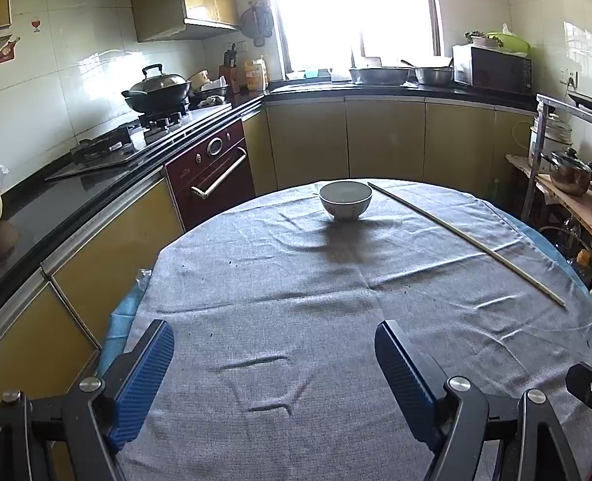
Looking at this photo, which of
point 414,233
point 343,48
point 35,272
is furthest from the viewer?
point 343,48

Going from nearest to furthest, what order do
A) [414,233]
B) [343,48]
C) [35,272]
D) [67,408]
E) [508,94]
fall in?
[67,408] < [35,272] < [414,233] < [508,94] < [343,48]

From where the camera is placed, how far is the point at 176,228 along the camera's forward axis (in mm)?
785

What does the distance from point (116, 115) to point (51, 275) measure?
3.480 feet

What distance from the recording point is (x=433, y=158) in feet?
4.787

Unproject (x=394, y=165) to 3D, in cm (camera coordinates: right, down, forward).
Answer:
(53.9, -40.6, 153.2)

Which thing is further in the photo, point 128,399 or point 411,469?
point 411,469

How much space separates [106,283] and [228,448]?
17.47 inches

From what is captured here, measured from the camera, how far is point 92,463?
0.138 ft

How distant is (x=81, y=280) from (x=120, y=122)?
1.035 meters

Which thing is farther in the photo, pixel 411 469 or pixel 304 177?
pixel 304 177

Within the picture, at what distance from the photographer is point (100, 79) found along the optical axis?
98.6cm

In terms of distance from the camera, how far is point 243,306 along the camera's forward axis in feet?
1.476

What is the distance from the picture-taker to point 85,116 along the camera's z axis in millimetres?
944

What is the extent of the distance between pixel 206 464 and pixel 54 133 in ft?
3.878

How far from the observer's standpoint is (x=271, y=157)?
1.633 m

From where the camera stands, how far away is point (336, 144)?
60.89 inches

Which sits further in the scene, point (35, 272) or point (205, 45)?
point (205, 45)

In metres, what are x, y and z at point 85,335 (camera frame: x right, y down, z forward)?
(-0.411, 0.188, 0.463)

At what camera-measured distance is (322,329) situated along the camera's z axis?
40.0 centimetres

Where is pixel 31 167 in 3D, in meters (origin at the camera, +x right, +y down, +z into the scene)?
(-0.924, -0.268, 0.725)

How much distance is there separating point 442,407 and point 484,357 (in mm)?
344

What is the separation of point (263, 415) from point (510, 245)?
1.799 feet
